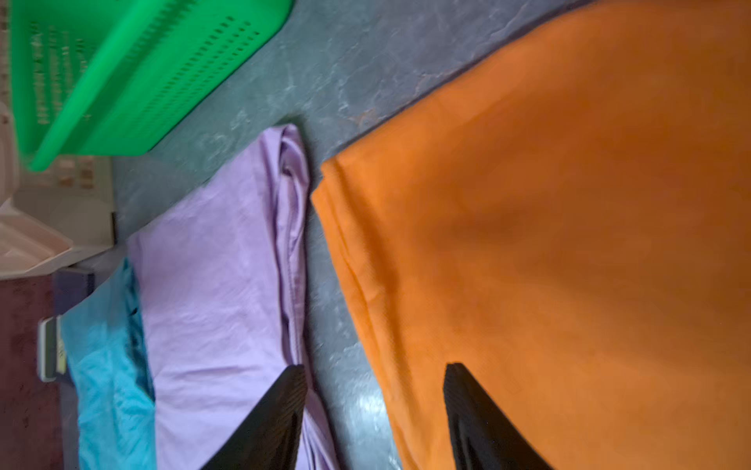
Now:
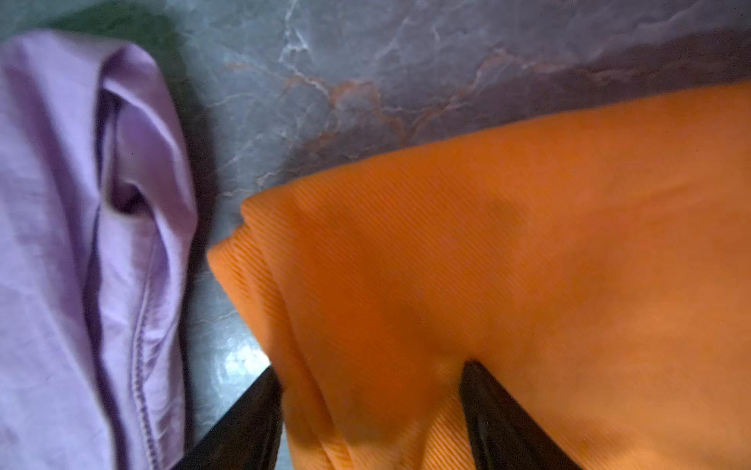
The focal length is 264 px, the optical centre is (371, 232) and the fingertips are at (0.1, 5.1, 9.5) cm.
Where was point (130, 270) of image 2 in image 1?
[287, 200]
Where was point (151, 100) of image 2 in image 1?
[295, 141]
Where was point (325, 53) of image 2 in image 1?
[353, 105]
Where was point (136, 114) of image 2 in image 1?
[290, 148]
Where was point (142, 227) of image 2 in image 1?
[290, 181]
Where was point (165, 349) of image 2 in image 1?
[297, 244]
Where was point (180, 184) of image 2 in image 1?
[303, 171]
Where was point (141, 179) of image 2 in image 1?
[291, 167]
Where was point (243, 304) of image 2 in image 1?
[322, 214]
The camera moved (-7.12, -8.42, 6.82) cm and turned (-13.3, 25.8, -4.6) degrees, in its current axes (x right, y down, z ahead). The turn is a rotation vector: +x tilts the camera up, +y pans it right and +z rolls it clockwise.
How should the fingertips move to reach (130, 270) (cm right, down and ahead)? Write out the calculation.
Same point in image 1: (287, 200)
Lens distortion: small
With the camera's turn undone = (287, 200) rotated by (13.3, -25.8, 4.6) degrees = (114, 96)
Parallax in y = 96 − 270 = -174 px
Pixels from centre = 96 − 232 = -136 px
Depth = (focal length × move down − pixels from centre × move ahead) / parallax = (264 × (-8.42) − (-136) × 6.82) / (-174) = (-2222.88 − (-927.52)) / (-174) = -1295.36 / (-174) = 7.4 cm
Right of the camera = (x − centre x) × depth / focal length = (130 − 371) × 7.4 / 264 = -6.8 cm
Down from the camera = (y − centre y) × depth / focal length = (270 − 232) × 7.4 / 264 = 1.1 cm
From the fingertips = (right, down, depth) − fingertips = (-6.8, 1.1, 7.4) − (0.1, 5.1, 9.5) = (-6.9, -4.0, -2.1) cm
Would the fingertips close on that exact spot? no
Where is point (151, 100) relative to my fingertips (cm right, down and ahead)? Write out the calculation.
Same point in image 1: (295, 141)
Lens distortion: small, but non-square pixels can throw off triangulation
Estimated depth ≈ 7.9 cm
Right of the camera ≈ -6.6 cm
Down from the camera ≈ -3.7 cm
From the fingertips = (right, down, depth) − fingertips = (-6.6, -3.7, 7.9) − (0.1, 5.1, 9.5) = (-6.7, -8.8, -1.6) cm
Would the fingertips close on that exact spot? no
